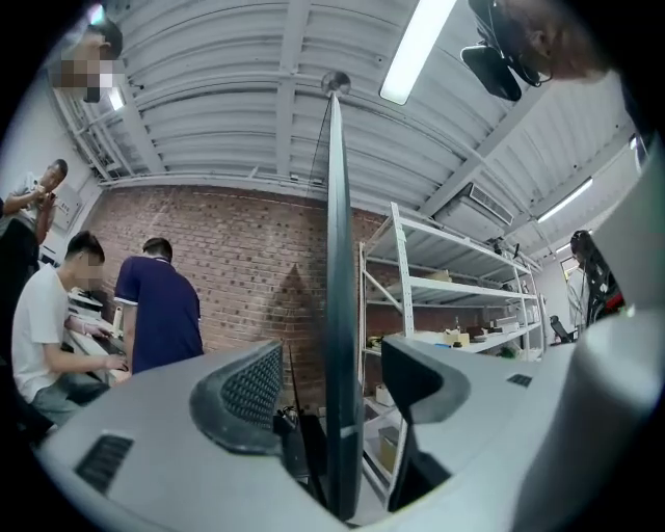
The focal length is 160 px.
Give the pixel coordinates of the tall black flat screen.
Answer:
(339, 259)

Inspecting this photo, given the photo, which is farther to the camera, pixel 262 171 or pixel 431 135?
pixel 262 171

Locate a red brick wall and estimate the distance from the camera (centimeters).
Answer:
(249,259), 131.0 centimeters

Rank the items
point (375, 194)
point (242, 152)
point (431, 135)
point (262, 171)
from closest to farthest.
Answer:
point (431, 135) → point (242, 152) → point (262, 171) → point (375, 194)

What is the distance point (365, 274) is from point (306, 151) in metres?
1.49

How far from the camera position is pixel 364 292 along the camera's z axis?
1.36 m

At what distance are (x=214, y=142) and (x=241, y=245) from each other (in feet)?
4.54

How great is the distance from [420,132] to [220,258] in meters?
2.29

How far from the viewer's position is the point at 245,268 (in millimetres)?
1271

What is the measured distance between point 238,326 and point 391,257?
1.50 meters

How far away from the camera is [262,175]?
1.57 meters

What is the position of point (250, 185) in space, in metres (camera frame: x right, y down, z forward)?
(-0.932, -0.889, 1.546)

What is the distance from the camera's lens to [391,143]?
1.36 metres

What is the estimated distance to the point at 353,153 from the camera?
4.973 feet

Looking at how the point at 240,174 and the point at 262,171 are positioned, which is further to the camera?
the point at 262,171

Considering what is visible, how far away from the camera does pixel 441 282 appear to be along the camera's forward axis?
87.3cm

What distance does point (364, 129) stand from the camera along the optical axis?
1256mm

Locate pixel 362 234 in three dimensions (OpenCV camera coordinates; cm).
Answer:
(31.8, -32.7, 169.4)

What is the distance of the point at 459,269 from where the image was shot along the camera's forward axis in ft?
5.42
